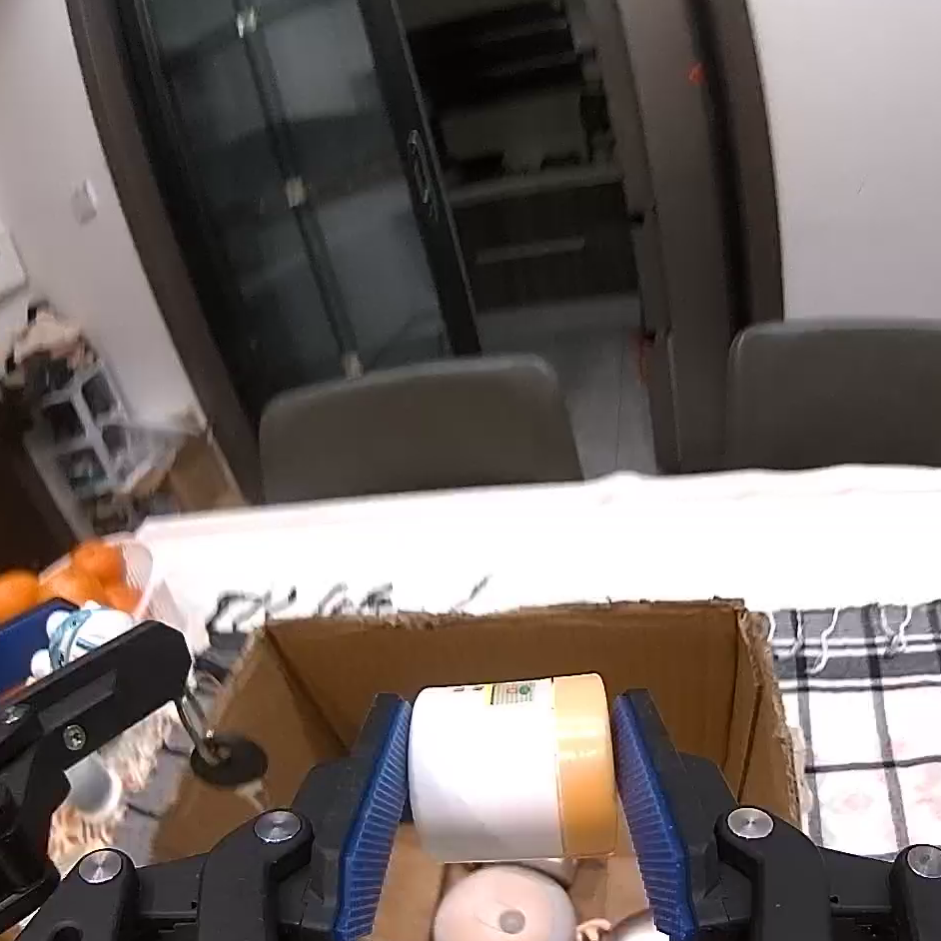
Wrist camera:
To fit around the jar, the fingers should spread 37 millimetres.
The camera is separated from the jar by 102 millimetres.
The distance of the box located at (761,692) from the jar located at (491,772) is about 154 millimetres.
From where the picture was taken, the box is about 218 millimetres away.
